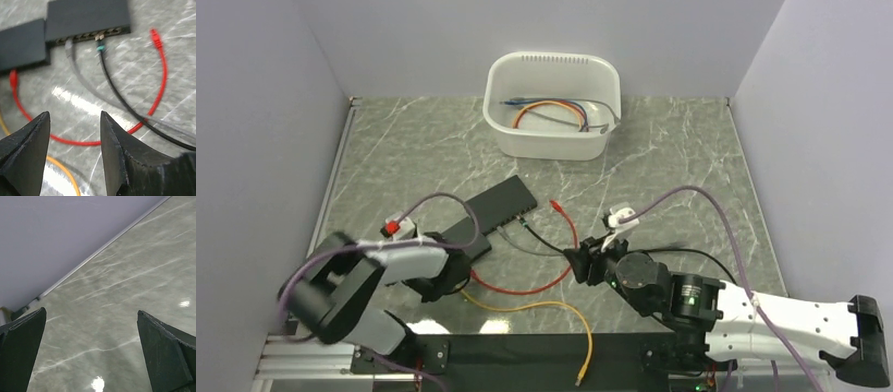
Q1. How far does the grey plug seen at (68, 46) lie from the point of view of this shot? Tell me briefly.
A1. It's roughly 38.5 centimeters from the lens.

Q2. How much distance separates the camera from point (142, 112)? Tell me briefly.
A2. I'd estimate 33.0 centimeters.

Q3. Depth reading at point (76, 165)? Tell me briefly.
A3. The camera is 32.2 centimeters from point (76, 165).

Q4. How far off is point (144, 99) from whoever took this picture? Tell me briefly.
A4. It's roughly 33.7 centimeters from the lens.

Q5. How far back from the lens is point (122, 85)? Tell me briefly.
A5. Approximately 35.3 centimeters.

